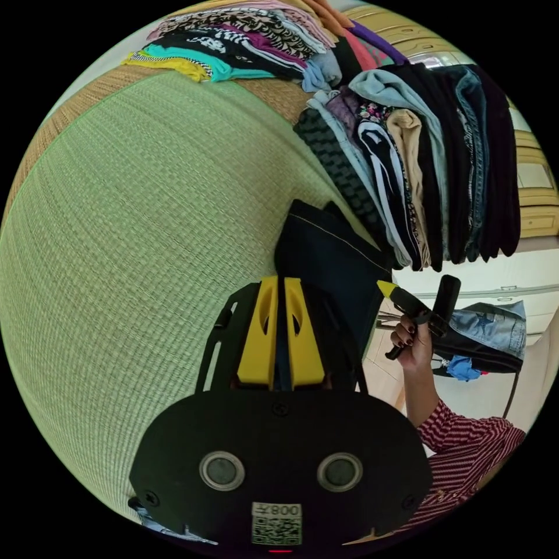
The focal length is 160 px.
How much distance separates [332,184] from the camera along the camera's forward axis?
257 millimetres

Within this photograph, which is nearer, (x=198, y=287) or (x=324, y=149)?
(x=198, y=287)

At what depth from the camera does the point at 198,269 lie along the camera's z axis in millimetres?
150

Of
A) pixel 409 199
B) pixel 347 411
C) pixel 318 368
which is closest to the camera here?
pixel 347 411

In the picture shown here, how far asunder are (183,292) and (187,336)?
4.4cm

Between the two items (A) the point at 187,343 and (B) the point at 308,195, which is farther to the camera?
(B) the point at 308,195

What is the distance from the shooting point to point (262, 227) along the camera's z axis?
0.188 metres

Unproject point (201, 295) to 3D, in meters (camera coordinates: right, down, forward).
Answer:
(-0.081, 0.010, 0.151)

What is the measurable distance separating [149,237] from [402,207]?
35.9 cm

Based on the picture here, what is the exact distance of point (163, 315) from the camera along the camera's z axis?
13.1cm

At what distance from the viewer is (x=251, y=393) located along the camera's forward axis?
5.1 centimetres

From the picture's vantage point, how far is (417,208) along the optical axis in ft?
0.667

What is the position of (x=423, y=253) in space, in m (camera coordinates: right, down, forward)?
(0.302, -0.068, 0.271)

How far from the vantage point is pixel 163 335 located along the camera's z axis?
129 millimetres

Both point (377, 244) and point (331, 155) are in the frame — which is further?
point (377, 244)

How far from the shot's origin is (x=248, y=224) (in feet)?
0.588

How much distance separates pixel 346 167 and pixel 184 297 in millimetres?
305

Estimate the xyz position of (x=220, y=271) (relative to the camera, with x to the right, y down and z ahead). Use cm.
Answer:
(-6.4, -1.5, 16.2)

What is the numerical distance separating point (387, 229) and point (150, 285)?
38.3cm

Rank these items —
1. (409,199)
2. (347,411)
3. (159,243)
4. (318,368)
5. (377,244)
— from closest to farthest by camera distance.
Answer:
(347,411) < (318,368) < (159,243) < (409,199) < (377,244)

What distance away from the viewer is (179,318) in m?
0.138

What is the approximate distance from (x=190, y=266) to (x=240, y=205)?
9.0 centimetres

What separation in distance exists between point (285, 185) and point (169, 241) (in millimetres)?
165
